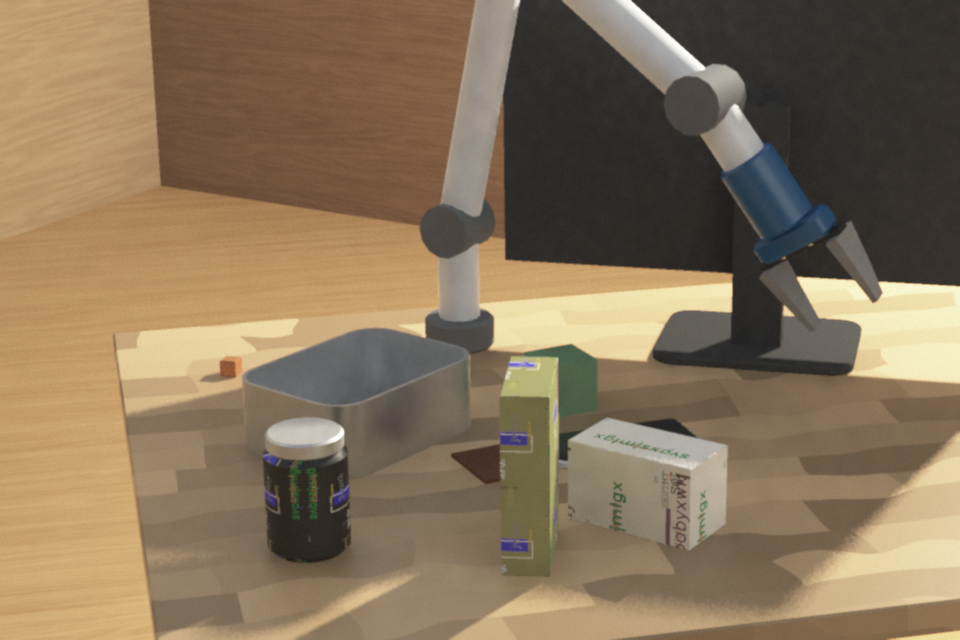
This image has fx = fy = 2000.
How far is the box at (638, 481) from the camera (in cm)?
176.4
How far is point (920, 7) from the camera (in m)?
2.08
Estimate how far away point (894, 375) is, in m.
2.14
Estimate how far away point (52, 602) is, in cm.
321.4
